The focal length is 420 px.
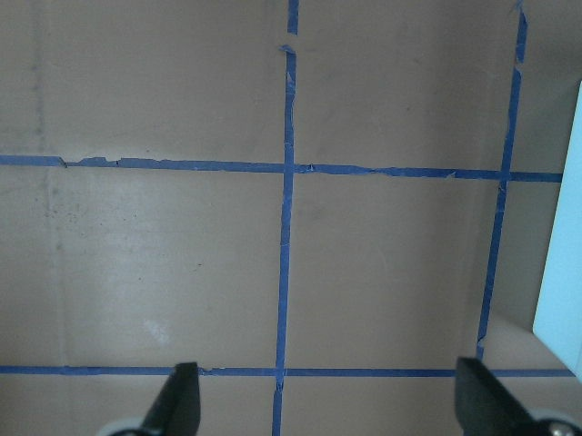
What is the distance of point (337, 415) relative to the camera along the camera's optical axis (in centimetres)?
51.3

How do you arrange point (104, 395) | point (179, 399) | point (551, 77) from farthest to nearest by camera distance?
1. point (104, 395)
2. point (551, 77)
3. point (179, 399)

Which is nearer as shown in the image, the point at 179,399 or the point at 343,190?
the point at 179,399

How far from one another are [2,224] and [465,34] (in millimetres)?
524

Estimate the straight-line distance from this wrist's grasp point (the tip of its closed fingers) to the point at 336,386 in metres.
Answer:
0.38

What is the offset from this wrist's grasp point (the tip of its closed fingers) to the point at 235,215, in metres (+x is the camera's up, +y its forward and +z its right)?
(0.059, 0.296, -0.076)

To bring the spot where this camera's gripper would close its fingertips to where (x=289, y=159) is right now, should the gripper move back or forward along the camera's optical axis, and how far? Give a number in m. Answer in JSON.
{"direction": "forward", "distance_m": 0.287}

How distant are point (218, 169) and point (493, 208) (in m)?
0.31

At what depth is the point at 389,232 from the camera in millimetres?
468

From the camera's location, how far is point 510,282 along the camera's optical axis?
489mm

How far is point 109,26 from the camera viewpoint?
41.1cm

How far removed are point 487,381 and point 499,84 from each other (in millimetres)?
400

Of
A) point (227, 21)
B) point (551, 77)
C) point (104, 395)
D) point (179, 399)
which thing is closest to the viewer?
point (179, 399)

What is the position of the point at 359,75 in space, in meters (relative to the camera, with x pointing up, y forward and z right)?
(0.144, 0.433, 0.065)

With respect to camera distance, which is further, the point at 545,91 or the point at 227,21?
the point at 545,91

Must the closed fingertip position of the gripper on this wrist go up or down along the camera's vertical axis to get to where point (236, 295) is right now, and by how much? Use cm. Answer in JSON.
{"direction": "down", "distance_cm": 3.1}

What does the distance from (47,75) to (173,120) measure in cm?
12.9

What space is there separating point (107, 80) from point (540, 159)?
0.47 m

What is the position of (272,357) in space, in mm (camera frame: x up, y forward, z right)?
(-167, 493, -28)

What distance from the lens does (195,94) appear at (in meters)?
0.43

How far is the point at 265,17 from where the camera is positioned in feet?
1.37

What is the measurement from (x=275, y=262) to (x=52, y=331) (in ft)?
0.87

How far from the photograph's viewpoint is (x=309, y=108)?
43.7 centimetres

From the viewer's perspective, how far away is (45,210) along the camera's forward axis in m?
0.44

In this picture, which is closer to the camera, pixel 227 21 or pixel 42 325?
pixel 227 21

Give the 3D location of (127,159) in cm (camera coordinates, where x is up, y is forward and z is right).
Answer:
(5.8, 43.8, -17.6)

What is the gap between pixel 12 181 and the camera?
0.44 m
